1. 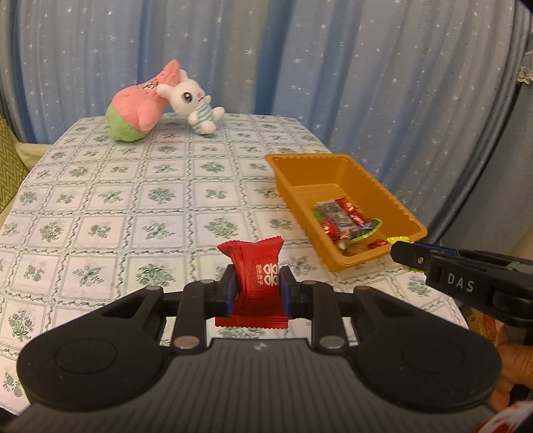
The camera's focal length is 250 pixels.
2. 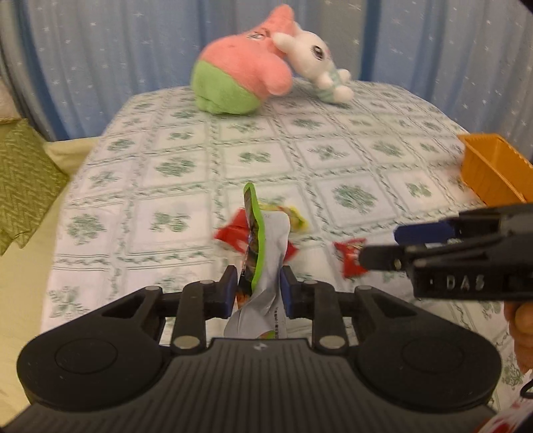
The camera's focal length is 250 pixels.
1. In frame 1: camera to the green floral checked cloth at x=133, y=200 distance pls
39.4 centimeters
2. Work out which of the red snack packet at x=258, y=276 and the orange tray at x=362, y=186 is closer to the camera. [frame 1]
the red snack packet
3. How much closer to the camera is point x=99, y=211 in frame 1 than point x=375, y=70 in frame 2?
27.8 centimeters
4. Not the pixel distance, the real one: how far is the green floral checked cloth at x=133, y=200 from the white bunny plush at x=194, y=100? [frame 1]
31.0 centimeters
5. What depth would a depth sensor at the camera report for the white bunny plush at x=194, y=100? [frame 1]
56.0 centimeters
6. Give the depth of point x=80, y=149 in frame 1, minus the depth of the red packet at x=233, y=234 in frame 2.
28.8 centimeters
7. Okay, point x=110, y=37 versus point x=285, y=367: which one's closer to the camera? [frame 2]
point x=285, y=367
